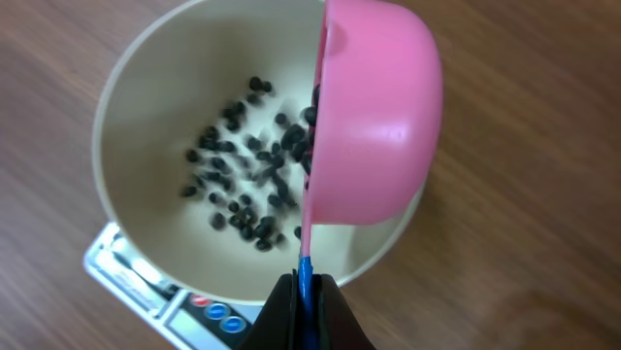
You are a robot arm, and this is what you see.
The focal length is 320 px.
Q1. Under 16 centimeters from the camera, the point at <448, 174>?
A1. Nope.

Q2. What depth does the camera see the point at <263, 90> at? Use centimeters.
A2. 22.5 centimeters.

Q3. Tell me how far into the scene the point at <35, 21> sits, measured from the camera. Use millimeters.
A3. 283 millimeters.

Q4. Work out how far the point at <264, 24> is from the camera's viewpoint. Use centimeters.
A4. 18.8 centimeters.

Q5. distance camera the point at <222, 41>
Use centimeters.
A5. 19.3 centimeters.

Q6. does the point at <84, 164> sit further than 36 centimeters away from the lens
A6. Nope.

